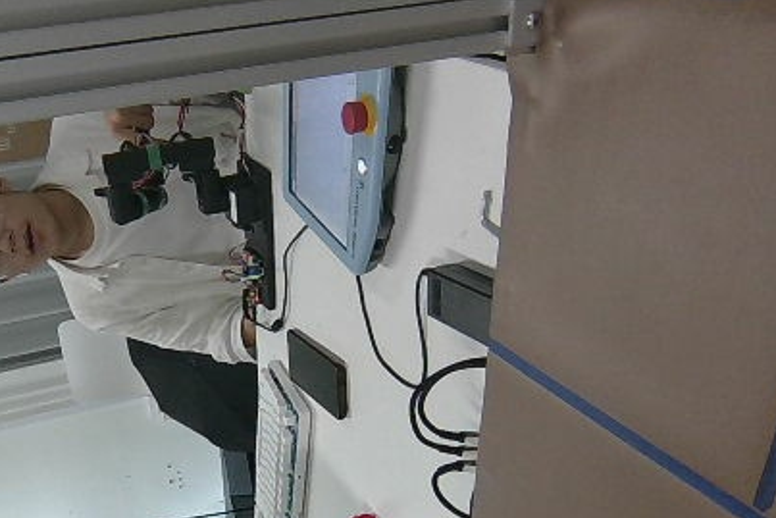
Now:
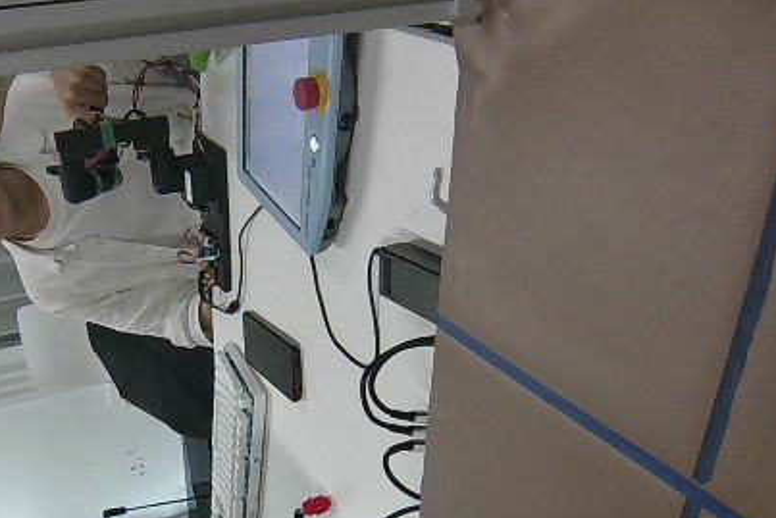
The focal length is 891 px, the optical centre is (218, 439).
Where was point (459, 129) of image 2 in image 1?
[512, 156]
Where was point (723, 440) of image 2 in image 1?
out of view
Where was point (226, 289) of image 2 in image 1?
[270, 307]
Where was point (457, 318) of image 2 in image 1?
[509, 341]
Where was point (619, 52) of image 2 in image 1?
[677, 82]
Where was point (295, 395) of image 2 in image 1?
[340, 413]
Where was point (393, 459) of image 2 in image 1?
[442, 479]
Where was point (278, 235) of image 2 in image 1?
[323, 255]
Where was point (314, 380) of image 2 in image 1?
[360, 398]
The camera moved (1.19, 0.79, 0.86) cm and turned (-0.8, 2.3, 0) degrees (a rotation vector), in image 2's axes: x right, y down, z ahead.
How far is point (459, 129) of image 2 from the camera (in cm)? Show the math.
Match in image 1: (512, 156)
Lens distortion: small
With the camera's turn undone = (512, 156) rotated by (0.8, -2.3, 0) degrees = (474, 146)
Parallax in y = 146 − 129 = 17 px
Pixels from centre = 146 − 439 = -293 px
Depth = (focal length × move down − pixels from centre × move ahead) / parallax = (891 × 0.79 − (-293) × 0.86) / 17 = (703.89 − (-251.98)) / 17 = 955.87 / 17 = 56.2 cm
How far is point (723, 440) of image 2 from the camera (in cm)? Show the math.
Match in image 1: out of view, so can't triangulate
Estimated depth ≈ 44.1 cm
